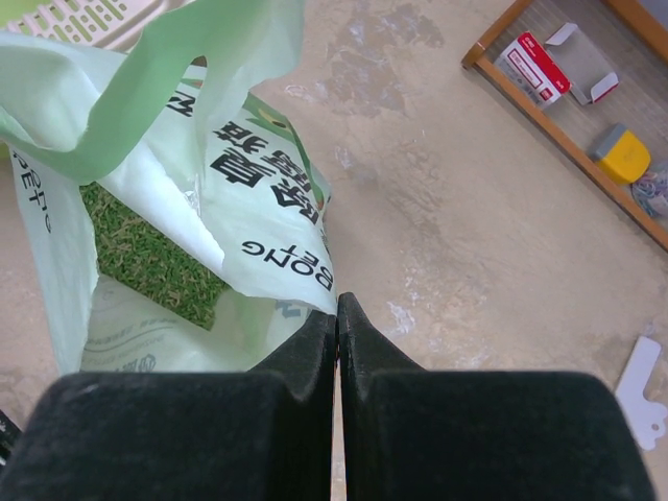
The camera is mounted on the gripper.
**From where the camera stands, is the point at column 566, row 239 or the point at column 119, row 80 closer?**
point at column 119, row 80

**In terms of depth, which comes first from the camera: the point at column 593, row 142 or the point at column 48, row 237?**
point at column 48, row 237

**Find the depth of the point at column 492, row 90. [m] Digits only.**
0.415

